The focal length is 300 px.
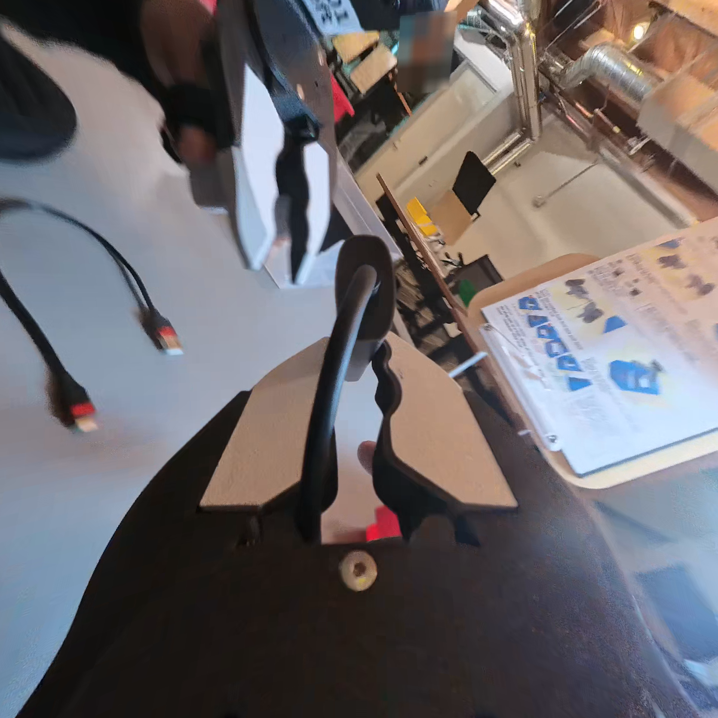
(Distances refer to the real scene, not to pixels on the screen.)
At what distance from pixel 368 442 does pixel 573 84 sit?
4.980 m

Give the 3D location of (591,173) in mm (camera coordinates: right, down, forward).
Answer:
(3159, -2524, 4095)

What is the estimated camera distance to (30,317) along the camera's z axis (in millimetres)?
160

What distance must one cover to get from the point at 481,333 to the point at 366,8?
426 mm

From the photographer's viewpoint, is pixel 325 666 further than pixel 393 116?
No

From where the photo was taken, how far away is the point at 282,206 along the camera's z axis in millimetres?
203

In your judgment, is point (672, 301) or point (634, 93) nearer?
point (672, 301)

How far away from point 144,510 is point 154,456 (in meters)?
0.138

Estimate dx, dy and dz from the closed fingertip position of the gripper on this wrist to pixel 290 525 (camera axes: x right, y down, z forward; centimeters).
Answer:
(-1.3, 4.1, -8.5)

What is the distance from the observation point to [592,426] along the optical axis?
424mm

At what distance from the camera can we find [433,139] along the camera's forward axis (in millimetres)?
4873

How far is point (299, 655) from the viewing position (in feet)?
0.134

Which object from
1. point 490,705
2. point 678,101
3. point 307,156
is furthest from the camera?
point 678,101

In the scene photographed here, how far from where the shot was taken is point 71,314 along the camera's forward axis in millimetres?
179

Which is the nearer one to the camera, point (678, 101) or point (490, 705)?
point (490, 705)

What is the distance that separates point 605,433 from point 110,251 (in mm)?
586

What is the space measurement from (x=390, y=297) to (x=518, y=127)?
20.114 feet

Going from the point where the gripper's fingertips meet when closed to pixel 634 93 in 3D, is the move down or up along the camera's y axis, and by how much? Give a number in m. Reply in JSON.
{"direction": "up", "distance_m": 2.309}

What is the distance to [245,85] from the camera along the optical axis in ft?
0.467

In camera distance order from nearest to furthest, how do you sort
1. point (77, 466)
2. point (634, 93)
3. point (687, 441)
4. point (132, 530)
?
point (132, 530) < point (77, 466) < point (687, 441) < point (634, 93)

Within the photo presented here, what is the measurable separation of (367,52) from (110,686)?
342.8 cm

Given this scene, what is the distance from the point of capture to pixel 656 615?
1.649 m

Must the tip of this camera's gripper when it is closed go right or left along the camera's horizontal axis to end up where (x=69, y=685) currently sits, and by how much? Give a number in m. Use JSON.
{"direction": "left", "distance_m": 0.039}

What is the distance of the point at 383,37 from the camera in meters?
3.985

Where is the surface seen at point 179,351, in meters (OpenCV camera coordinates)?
(-0.131, -0.006, 0.221)

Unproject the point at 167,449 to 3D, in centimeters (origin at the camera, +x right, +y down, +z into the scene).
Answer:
(-11.6, 5.5, 18.2)

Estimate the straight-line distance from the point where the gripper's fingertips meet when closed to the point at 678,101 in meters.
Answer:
3.936
